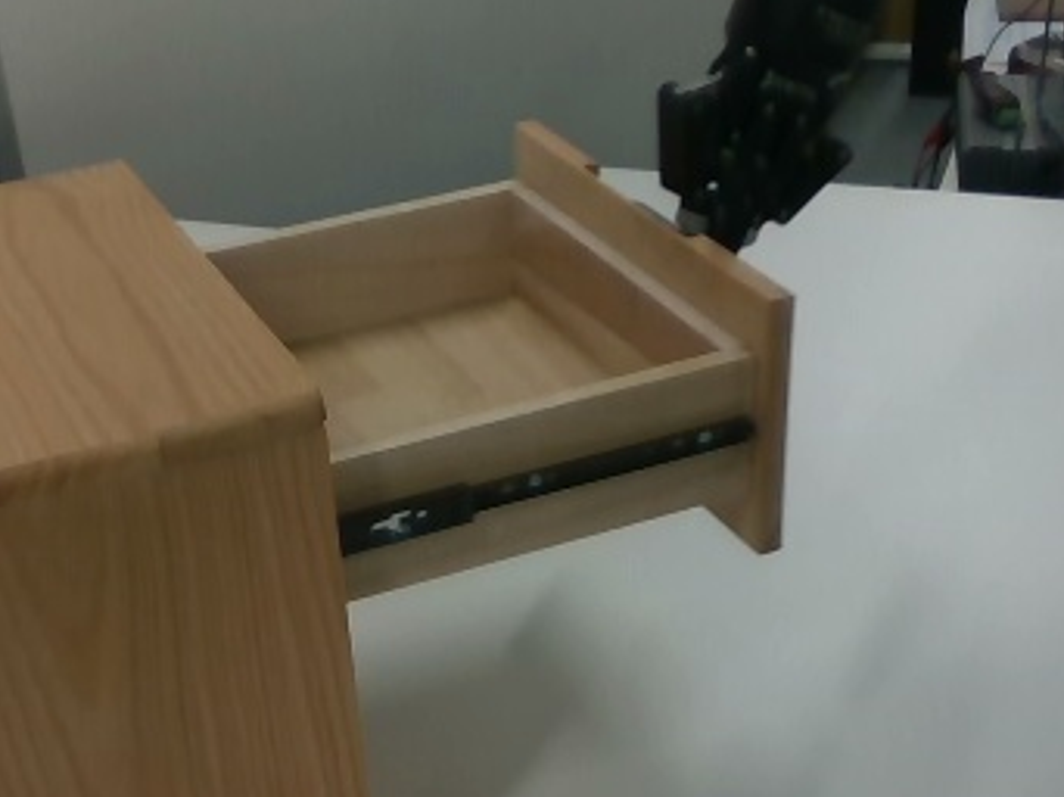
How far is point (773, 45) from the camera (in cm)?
100.4
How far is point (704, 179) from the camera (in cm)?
103.8
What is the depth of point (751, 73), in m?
1.018
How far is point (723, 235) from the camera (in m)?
1.081
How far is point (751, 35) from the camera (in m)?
1.010
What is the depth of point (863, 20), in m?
1.006
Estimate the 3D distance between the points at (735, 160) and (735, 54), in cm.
5.5
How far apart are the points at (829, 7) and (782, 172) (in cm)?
9.5
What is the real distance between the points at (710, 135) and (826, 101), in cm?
6.6
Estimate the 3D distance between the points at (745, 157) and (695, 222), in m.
0.044
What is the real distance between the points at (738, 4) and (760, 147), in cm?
7.6
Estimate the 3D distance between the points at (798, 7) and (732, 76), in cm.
4.7
